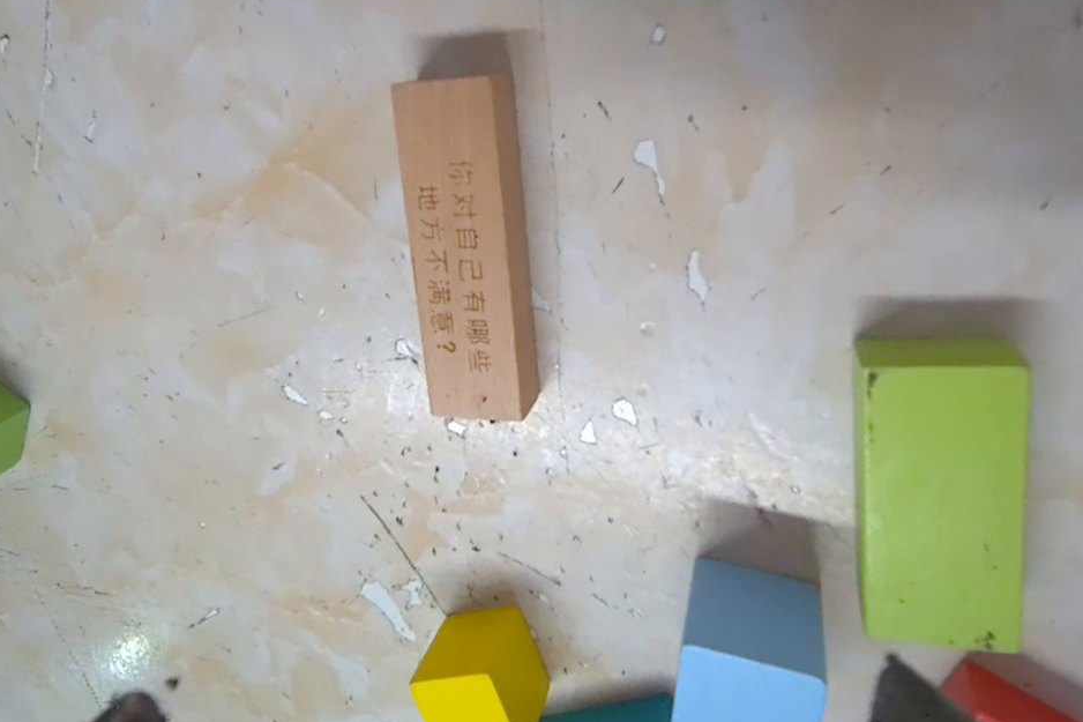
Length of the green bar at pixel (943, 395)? about 62 mm
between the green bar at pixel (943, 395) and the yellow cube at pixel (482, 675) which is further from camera the yellow cube
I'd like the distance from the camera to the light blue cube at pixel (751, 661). about 165 mm
